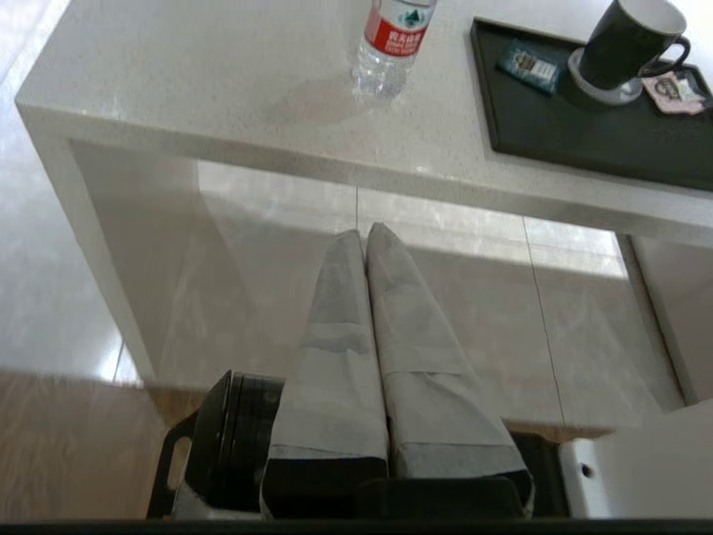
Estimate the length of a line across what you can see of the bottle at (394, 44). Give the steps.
True size ≈ 6.0 cm
Edges: (363, 36), (417, 51)
Size in the image = √((417 − 363)² + (51 − 36)²) = 56 px
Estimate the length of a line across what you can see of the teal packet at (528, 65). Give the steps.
True size ≈ 8.1 cm
Edges: (504, 53), (558, 81)
Size in the image = √((558 − 504)² + (81 − 53)²) = 61 px
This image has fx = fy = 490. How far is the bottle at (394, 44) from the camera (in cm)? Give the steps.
Distance from the camera = focal length × true size ÷ size in the image = 490 × 6.0 ÷ 56 = 52.5 cm
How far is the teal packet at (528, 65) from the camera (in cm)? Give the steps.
Distance from the camera = focal length × true size ÷ size in the image = 490 × 8.1 ÷ 61 = 65.1 cm
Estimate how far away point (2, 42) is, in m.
1.714
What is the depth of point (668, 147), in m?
0.640
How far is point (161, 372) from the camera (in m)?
1.301
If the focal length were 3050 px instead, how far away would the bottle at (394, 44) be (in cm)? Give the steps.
Distance from the camera = focal length × true size ÷ size in the image = 3050 × 6.0 ÷ 56 = 326.8 cm
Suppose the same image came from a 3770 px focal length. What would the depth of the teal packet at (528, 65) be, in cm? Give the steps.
Distance from the camera = focal length × true size ÷ size in the image = 3770 × 8.1 ÷ 61 = 500.6 cm
